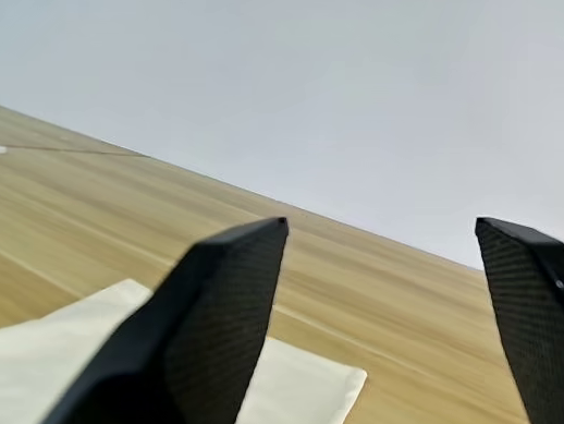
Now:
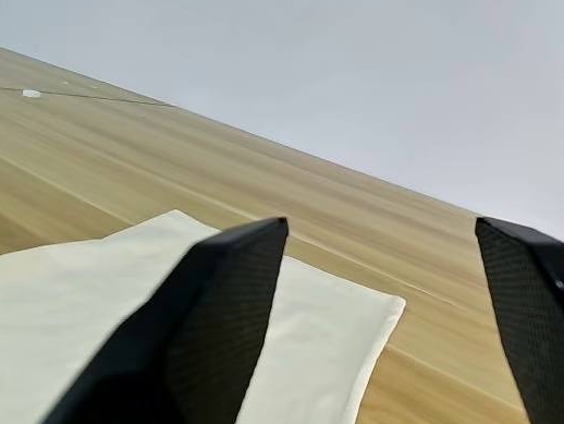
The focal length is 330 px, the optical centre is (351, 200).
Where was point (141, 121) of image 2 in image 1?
[109, 175]
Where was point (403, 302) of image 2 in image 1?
[364, 375]
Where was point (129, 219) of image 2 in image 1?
[77, 291]
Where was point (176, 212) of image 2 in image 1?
[130, 281]
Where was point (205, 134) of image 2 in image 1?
[175, 186]
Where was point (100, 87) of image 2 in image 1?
[72, 139]
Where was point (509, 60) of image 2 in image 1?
[470, 116]
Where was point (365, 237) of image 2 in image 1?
[332, 296]
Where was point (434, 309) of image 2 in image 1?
[399, 379]
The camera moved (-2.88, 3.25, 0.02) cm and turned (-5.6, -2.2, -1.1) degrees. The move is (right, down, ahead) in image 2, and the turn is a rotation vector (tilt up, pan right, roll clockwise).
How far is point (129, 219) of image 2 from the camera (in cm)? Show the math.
Same point in image 1: (77, 291)
Lens distortion: small
Without the rotation = (77, 291) rotated by (5.6, 2.2, 1.1) degrees = (102, 250)
Shift in y = 250 − 219 = 31 px
Pixels from centre = 250 − 200 = 50 px
Depth = (focal length × move down − pixels from centre × move ahead) / shift = (330 × 3.25 − 50 × 0.02) / 31 = (1072.5 − 1) / 31 = 1071.5 / 31 = 34.6 cm
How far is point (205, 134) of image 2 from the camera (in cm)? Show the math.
Same point in image 1: (175, 186)
Lens distortion: small
Without the rotation = (175, 186) rotated by (5.6, 2.2, 1.1) degrees = (190, 151)
Shift in y = 151 − 134 = 17 px
Pixels from centre = 151 − 200 = -49 px
Depth = (focal length × move down − pixels from centre × move ahead) / shift = (330 × 3.25 − (-49) × 0.02) / 17 = (1072.5 − (-0.98)) / 17 = 1073.48 / 17 = 63.1 cm
